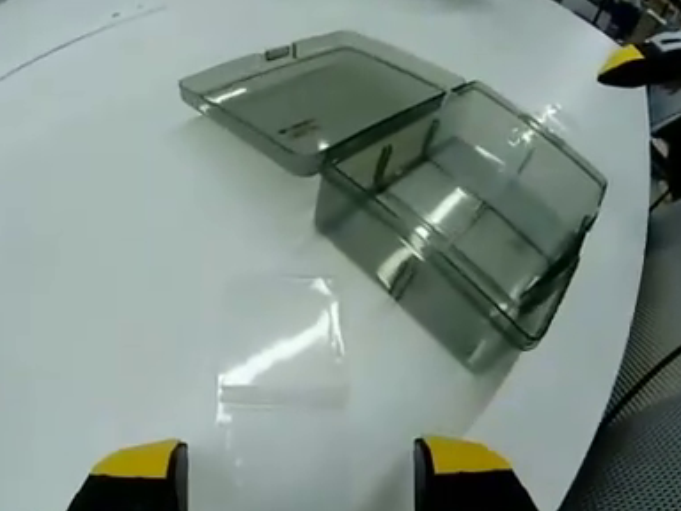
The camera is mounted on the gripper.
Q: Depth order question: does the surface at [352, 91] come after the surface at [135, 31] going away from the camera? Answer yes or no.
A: No
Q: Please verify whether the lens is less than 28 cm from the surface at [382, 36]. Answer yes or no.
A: No
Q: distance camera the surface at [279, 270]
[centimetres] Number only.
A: 16.9
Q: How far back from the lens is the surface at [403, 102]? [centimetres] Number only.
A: 22.9
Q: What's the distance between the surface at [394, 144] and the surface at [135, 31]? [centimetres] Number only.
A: 32.0
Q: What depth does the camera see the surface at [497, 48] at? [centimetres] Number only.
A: 42.3
